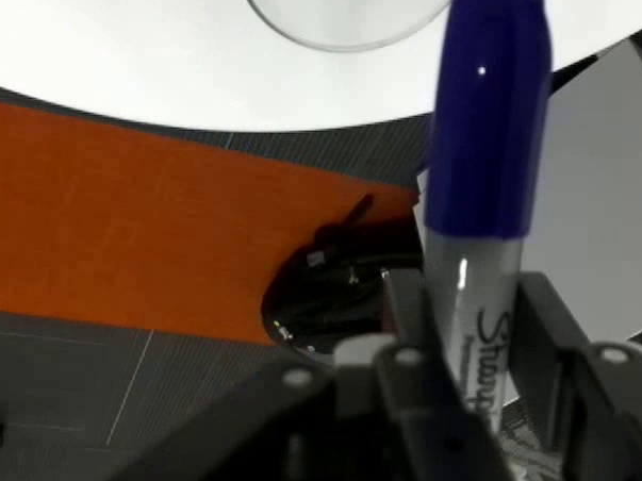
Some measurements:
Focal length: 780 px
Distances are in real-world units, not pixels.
Euclidean point [116, 357]–point [427, 474]:
202 cm
camera-to-point [427, 474] distance:
9 cm
lens-to-point [128, 402] distance:
221 cm
